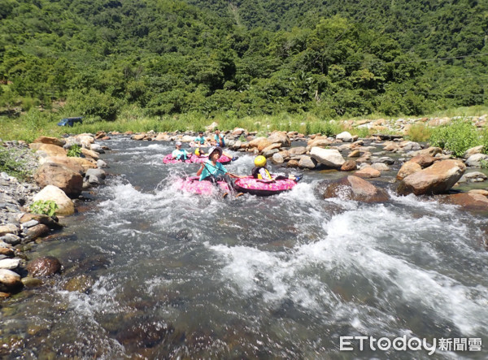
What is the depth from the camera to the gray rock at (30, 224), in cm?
491.4
